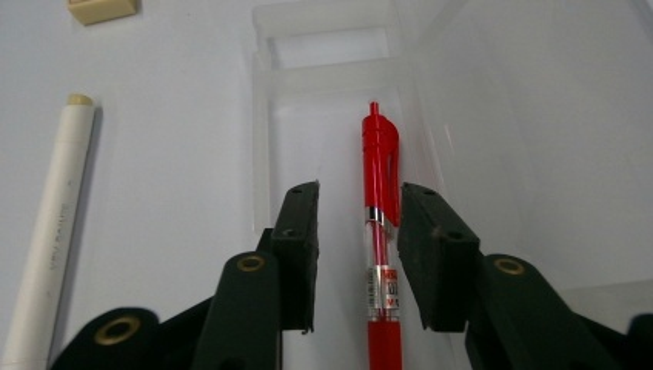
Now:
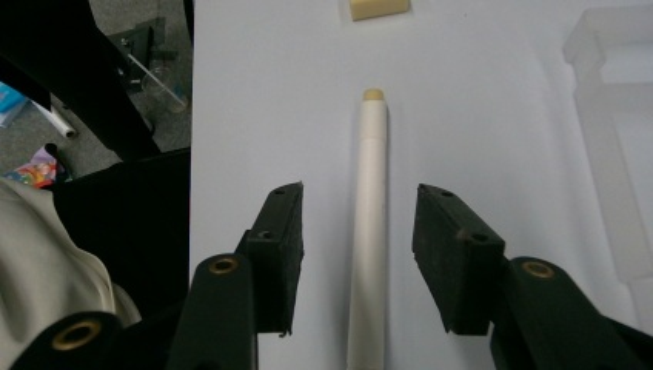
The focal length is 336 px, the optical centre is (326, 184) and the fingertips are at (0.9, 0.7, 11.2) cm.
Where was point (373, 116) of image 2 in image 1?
[68, 121]
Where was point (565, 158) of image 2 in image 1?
[246, 139]
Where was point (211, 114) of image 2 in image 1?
out of view
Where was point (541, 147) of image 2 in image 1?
[229, 132]
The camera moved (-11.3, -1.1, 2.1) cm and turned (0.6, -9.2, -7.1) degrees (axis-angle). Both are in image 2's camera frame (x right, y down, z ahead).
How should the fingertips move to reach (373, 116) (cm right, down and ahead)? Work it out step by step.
Same point in image 1: (68, 121)
Lens distortion: small
With the camera's turn undone = (68, 121) rotated by (-0.6, 9.2, 7.1) degrees = (153, 105)
Parallax in x = 153 − 373 = -220 px
Pixels from centre = 153 − 326 = -173 px
Depth = (focal length × move right − pixels from centre × move ahead) ÷ parallax = (336 × (-11.3) − (-173) × 2.1) ÷ (-220) = (-3796.8 − (-363.3)) ÷ (-220) = -3433.5 ÷ (-220) = 15.6 cm
Right of the camera = (x − centre x) × depth ÷ focal length = (373 − 326) × 15.6 ÷ 336 = 2.2 cm
Down from the camera = (y − centre y) × depth ÷ focal length = (116 − 184) × 15.6 ÷ 336 = -3.2 cm
From the fingertips = (right, down, depth) − fingertips = (2.2, -3.2, 15.6) − (0.9, 0.7, 11.2) = (1.3, -3.9, 4.4) cm
Between the fingers? no
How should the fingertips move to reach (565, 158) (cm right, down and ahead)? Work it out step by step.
Same point in image 1: (246, 139)
Lens distortion: small
With the camera's turn undone = (246, 139) rotated by (-0.6, 9.2, 7.1) degrees = (307, 138)
Parallax in x = 307 − 565 = -258 px
Pixels from centre = 307 − 326 = -19 px
Depth = (focal length × move right − pixels from centre × move ahead) ÷ parallax = (336 × (-11.3) − (-19) × 2.1) ÷ (-258) = (-3796.8 − (-39.9)) ÷ (-258) = -3756.9 ÷ (-258) = 14.6 cm
Right of the camera = (x − centre x) × depth ÷ focal length = (565 − 326) × 14.6 ÷ 336 = 10.4 cm
Down from the camera = (y − centre y) × depth ÷ focal length = (158 − 184) × 14.6 ÷ 336 = -1.1 cm
From the fingertips = (right, down, depth) − fingertips = (10.4, -1.1, 14.6) − (0.9, 0.7, 11.2) = (9.5, -1.8, 3.4) cm
Between the fingers? no
